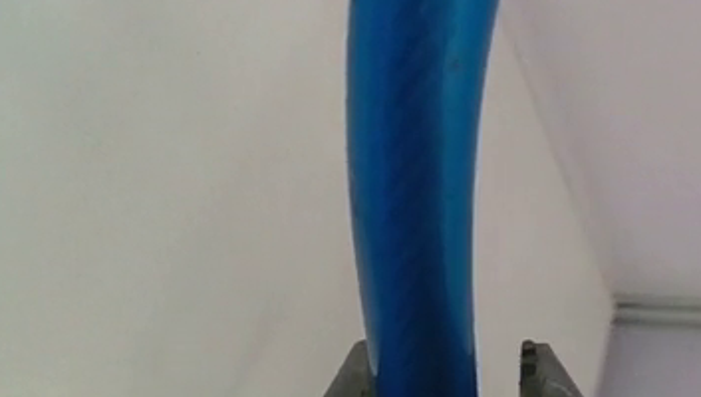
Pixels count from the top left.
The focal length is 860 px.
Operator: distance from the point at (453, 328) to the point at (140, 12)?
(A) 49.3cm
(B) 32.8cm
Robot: B
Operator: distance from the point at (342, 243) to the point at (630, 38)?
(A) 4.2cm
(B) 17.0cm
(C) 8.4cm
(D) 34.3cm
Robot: D
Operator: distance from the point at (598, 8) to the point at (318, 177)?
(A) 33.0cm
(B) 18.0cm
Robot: A
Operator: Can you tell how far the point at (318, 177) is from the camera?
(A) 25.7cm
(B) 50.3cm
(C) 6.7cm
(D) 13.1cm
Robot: B
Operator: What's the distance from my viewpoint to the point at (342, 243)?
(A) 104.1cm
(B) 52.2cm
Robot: B
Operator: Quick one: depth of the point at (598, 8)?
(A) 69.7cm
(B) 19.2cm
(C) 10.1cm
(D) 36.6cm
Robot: A
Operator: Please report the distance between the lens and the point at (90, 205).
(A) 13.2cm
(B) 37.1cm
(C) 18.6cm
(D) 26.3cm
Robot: B
